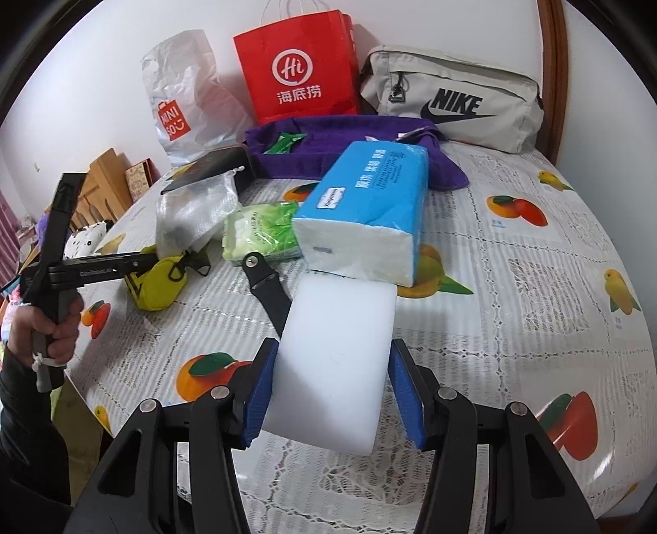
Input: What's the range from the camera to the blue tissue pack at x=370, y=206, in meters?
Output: roughly 0.167 m
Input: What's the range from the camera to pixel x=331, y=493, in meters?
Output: roughly 0.102 m
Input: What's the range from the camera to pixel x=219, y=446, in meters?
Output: roughly 0.050 m
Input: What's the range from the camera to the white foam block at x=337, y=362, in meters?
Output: roughly 0.101 m
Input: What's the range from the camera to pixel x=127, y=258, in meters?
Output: roughly 0.192 m
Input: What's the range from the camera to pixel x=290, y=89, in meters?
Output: roughly 0.410 m
